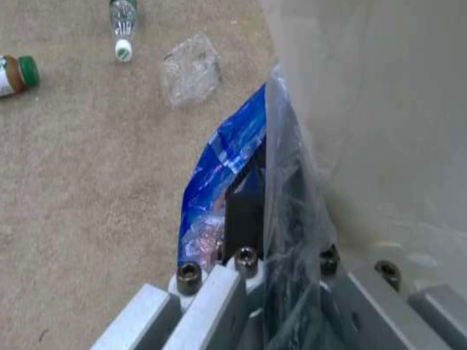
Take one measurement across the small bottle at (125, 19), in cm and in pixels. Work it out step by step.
Real span ≈ 5.3 cm
Opposite edges: (111, 20), (137, 19)
Span in pixels = √((137 − 111)² + (20 − 19)²) = 26 px
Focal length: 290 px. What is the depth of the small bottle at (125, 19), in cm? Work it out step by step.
Distance from the camera = focal length × real span / span in pixels = 290 × 5.3 / 26 = 59.1 cm
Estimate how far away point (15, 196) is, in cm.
46.5
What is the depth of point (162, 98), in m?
0.587
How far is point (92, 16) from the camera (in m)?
0.668
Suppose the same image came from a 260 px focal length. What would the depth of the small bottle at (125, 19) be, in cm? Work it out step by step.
Distance from the camera = focal length × real span / span in pixels = 260 × 5.3 / 26 = 53.0 cm
